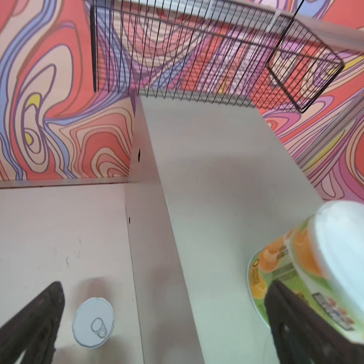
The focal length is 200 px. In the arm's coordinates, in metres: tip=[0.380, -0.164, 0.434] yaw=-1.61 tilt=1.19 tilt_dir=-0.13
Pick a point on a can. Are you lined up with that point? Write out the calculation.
Can: pixel (93, 322)
Where the gripper would land, going straight down: (114, 352)
Gap right in the picture ~ -0.047 m
Gap up in the picture ~ 0.038 m
Picture right, in the arm's axes = (cos(yaw), sin(yaw)) = (cos(-1.61), sin(-1.61)) = (-0.039, -0.999)
Picture up, in the arm's axes = (-sin(yaw), cos(yaw)) = (0.999, -0.039)
Move = gap right * picture right + gap up * picture up = -0.047 * (-0.039, -0.999) + 0.038 * (0.999, -0.039) = (0.040, 0.045) m
New position = tip + move = (0.380, -0.164) + (0.040, 0.045) = (0.420, -0.119) m
Distance to move = sqrt(0.040**2 + 0.045**2) = 0.060 m
Lined up (within 0.02 m)? 0.060 >= 0.02, so no
